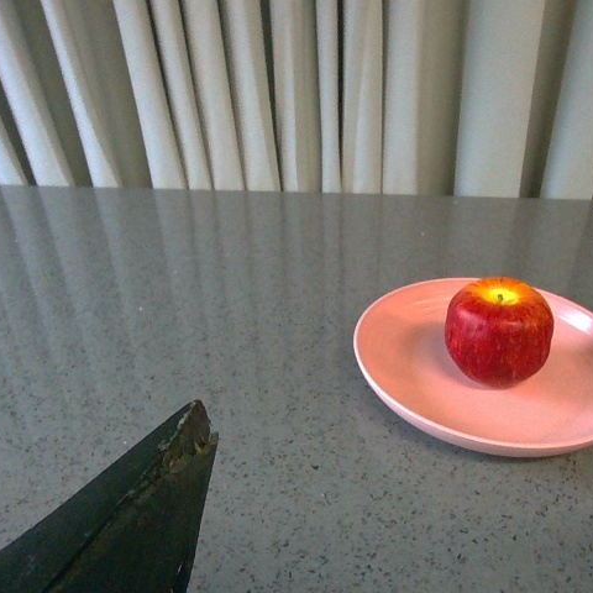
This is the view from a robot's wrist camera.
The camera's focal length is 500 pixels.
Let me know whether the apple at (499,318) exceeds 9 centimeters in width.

no

